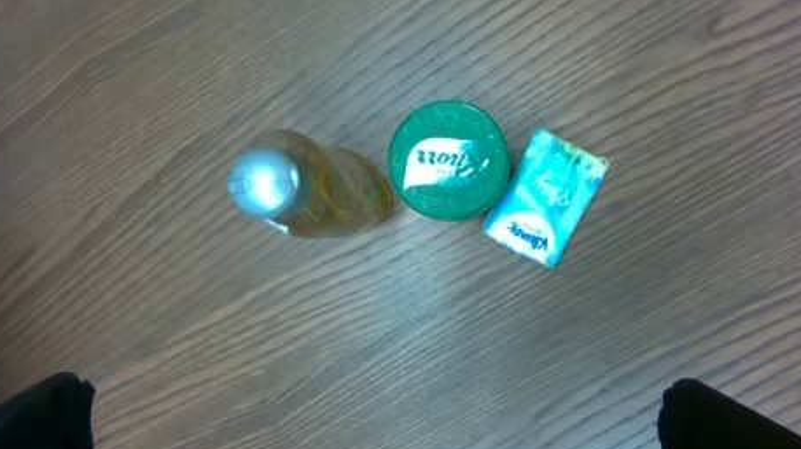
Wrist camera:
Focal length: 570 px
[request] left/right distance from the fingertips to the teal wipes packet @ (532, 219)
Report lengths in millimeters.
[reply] right by 86
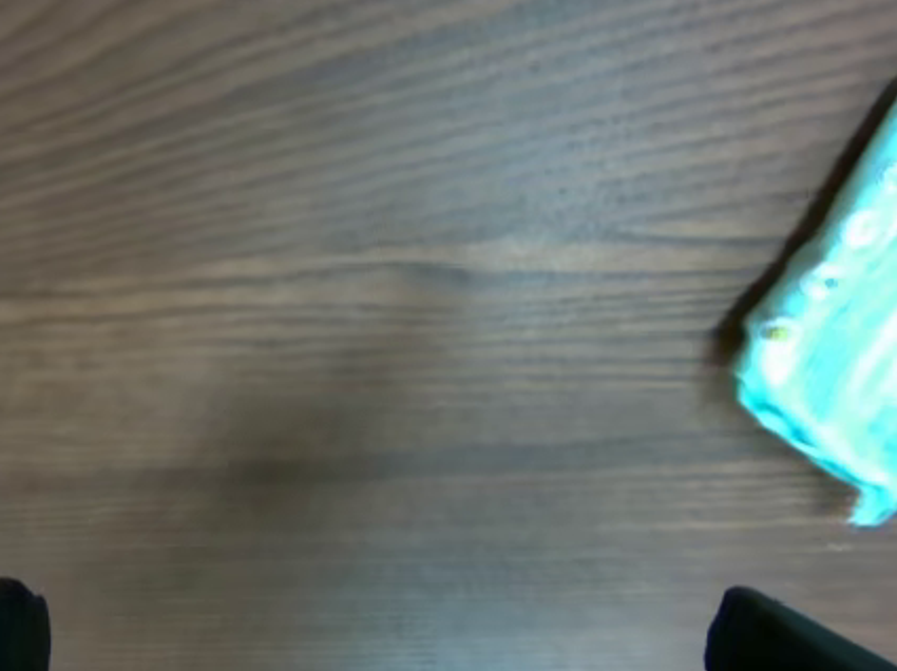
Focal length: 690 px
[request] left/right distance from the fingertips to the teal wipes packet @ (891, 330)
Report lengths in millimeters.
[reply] right by 158
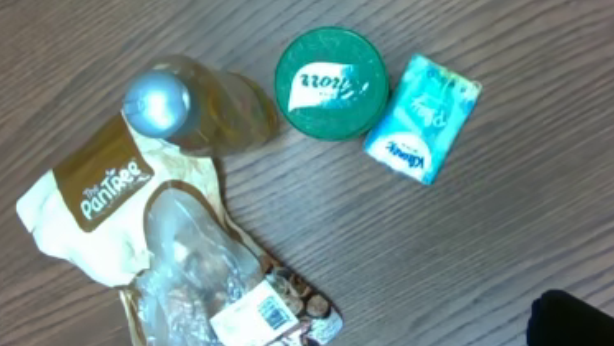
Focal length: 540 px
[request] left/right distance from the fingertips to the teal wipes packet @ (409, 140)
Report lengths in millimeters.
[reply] right by 86
